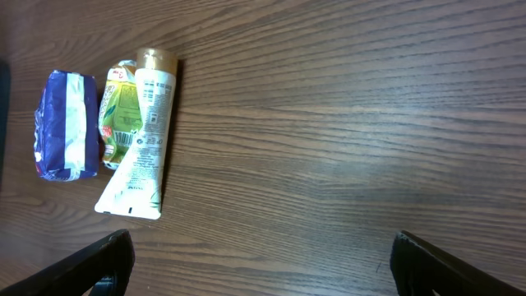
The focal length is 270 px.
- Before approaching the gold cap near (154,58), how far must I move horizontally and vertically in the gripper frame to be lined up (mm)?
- 126 mm left, 36 mm up
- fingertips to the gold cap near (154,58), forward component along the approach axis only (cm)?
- around 25.1 cm
